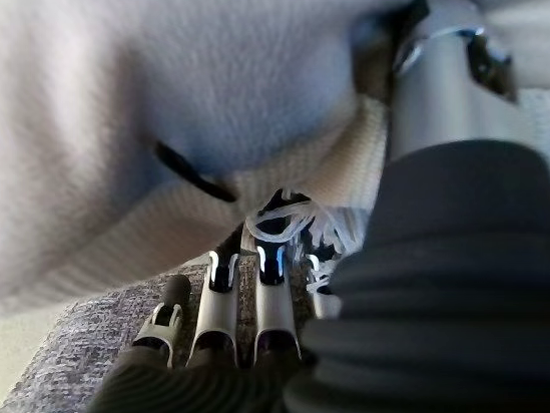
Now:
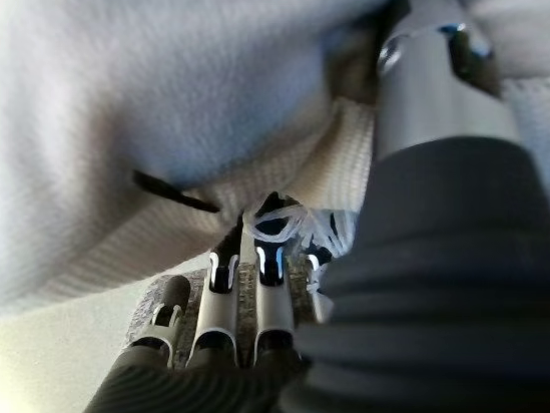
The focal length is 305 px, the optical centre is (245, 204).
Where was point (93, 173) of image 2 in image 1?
moved
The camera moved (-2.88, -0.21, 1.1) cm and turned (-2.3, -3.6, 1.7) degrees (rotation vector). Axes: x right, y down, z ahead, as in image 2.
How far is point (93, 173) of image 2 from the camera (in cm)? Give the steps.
Match in image 1: it moved, so can't triangulate
Estimated depth ≈ 7.0 cm
